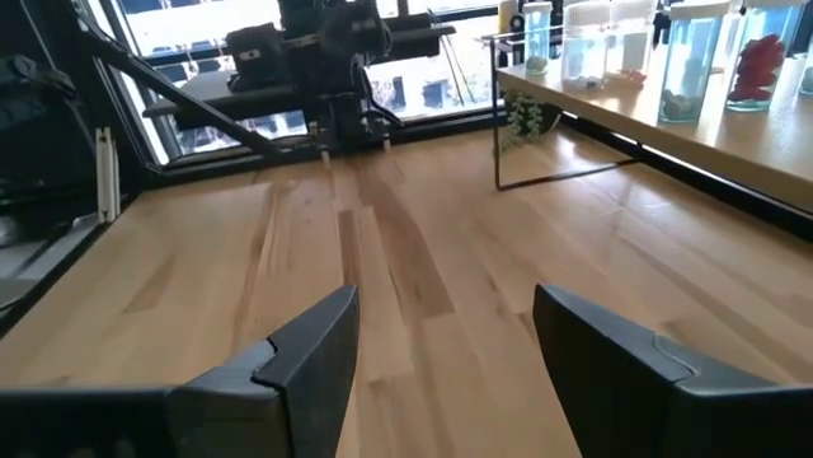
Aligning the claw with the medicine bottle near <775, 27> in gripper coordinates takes 18.6 cm to the right and 8.1 cm up.
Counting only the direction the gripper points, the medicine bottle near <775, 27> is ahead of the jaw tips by 15.2 cm.
